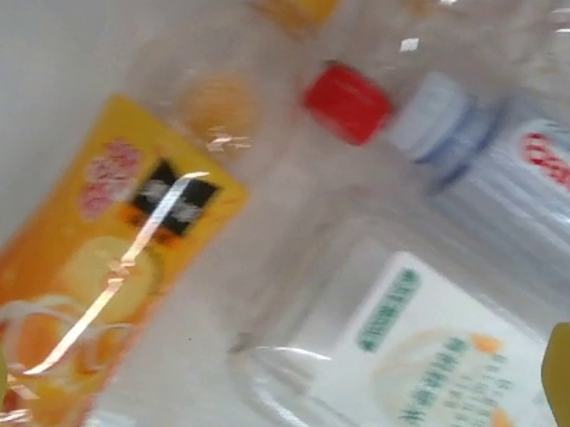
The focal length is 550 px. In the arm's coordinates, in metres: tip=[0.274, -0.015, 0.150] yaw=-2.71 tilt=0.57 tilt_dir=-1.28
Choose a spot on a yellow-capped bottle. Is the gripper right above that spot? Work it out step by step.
Yellow-capped bottle: at (118, 248)
Spot straight below the gripper: (244, 270)
Offset right in the image ≈ -0.042 m
Offset up in the image ≈ 0.013 m
Image right, in the arm's axes = (cos(yaw), sin(yaw)) = (cos(-2.71), sin(-2.71)) = (-0.908, -0.418)
Image up, in the arm's axes = (-sin(yaw), cos(yaw)) = (0.418, -0.908)
Move = offset right × image right + offset up × image up = -0.042 × (-0.908, -0.418) + 0.013 × (0.418, -0.908) = (0.044, 0.006) m
Goal = tip + move = (0.274, -0.015) + (0.044, 0.006) = (0.318, -0.009) m
Distance to move = √(0.044² + 0.006²) = 0.044 m
Lined up (within 0.02 m)? 0.044 ≥ 0.02, so no
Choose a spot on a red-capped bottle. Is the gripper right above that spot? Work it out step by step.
Red-capped bottle: at (348, 103)
Spot straight below the gripper: (244, 270)
Offset right in the image ≈ 0.036 m
Offset up in the image ≈ 0.062 m
Image right, in the arm's axes = (cos(yaw), sin(yaw)) = (cos(-2.71), sin(-2.71)) = (-0.908, -0.418)
Image up, in the arm's axes = (-sin(yaw), cos(yaw)) = (0.418, -0.908)
Move = offset right × image right + offset up × image up = 0.036 × (-0.908, -0.418) + 0.062 × (0.418, -0.908) = (-0.007, -0.071) m
Goal = tip + move = (0.274, -0.015) + (-0.007, -0.071) = (0.267, -0.086) m
Distance to move = √((-0.007)² + (-0.071)²) = 0.071 m
Lined up (within 0.02 m)? 0.071 ≥ 0.02, so no
